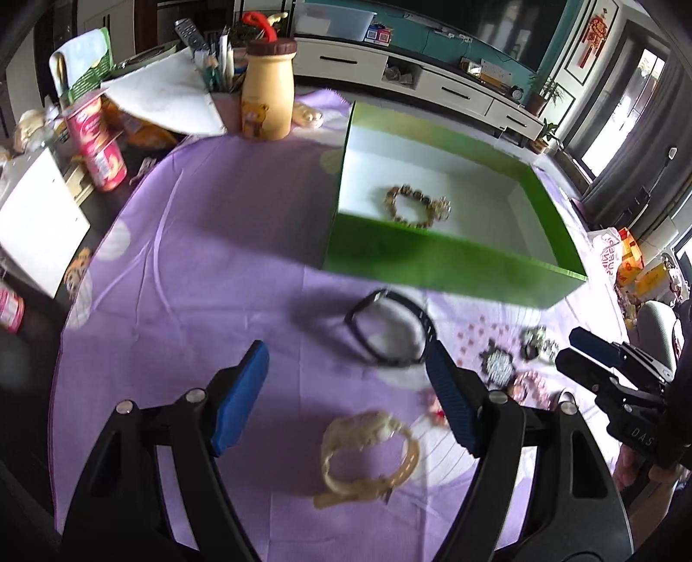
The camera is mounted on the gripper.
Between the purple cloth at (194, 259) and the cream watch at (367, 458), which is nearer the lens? That's the cream watch.
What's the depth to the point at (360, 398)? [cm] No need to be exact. That's 17 centimeters.
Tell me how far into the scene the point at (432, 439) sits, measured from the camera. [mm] Roughly 165 millimeters from the viewpoint.
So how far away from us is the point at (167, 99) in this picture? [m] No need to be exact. 0.23 meters or so.
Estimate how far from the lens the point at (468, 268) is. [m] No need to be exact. Depth: 0.20 meters.
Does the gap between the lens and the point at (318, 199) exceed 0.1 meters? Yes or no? Yes.
